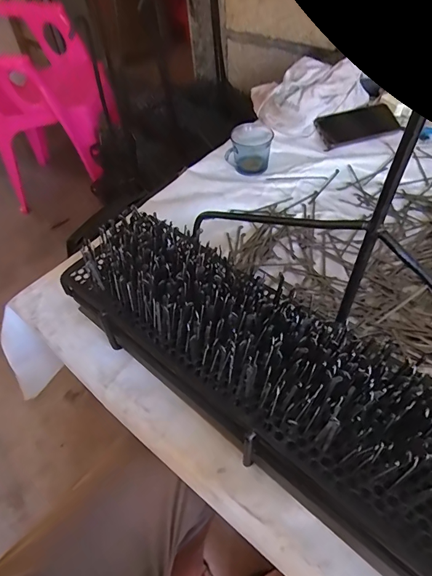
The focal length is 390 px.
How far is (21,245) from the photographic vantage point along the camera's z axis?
4.778 feet

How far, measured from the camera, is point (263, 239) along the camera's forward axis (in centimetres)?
61.0

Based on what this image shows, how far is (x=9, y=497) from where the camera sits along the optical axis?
943mm

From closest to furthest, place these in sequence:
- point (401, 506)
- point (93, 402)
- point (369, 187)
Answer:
point (401, 506) → point (369, 187) → point (93, 402)

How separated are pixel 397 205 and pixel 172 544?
0.592 meters

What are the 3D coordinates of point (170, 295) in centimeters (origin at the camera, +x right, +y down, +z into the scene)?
(-4.5, 0.8, 38.6)

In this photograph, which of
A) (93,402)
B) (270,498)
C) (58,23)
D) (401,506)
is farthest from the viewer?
(58,23)

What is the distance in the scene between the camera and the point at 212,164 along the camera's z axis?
77.3cm

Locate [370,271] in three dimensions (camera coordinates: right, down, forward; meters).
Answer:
(0.224, -0.024, 0.563)

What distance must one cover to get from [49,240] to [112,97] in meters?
0.648

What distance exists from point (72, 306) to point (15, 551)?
279mm

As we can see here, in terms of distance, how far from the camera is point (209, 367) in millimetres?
375

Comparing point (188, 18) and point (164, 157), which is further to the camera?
point (188, 18)

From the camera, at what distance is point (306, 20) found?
1.170 metres

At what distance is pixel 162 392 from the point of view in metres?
0.443

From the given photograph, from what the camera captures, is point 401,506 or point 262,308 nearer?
point 401,506

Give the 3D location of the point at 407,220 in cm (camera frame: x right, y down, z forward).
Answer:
(31.0, -11.0, 62.8)

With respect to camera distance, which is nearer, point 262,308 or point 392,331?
point 262,308

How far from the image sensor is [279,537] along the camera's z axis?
349 mm

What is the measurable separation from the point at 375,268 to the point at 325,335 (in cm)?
26.9

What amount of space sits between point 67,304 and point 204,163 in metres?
0.404

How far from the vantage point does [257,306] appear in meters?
0.370

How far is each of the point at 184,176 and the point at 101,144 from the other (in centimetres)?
80.1
